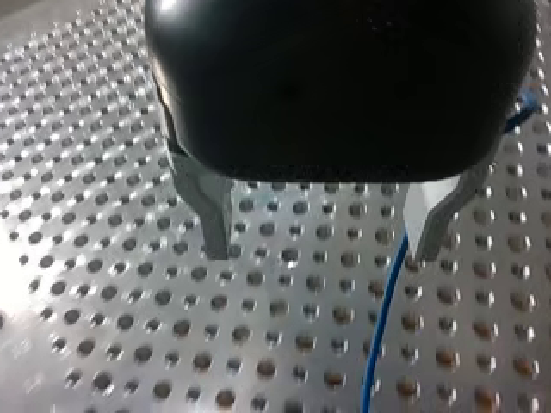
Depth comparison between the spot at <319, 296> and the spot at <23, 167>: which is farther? The spot at <23, 167>
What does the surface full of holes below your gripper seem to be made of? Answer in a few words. Shiny perforated metal
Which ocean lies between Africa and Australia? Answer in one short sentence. The Indian Ocean lies between Africa and Australia.
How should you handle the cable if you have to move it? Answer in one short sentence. Grip it gently and move it slowly, without pulling it tight or bending it sharply.
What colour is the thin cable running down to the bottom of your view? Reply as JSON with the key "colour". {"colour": "blue"}
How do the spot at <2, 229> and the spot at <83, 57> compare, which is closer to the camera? The spot at <2, 229>
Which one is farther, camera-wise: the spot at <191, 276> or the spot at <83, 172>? The spot at <83, 172>
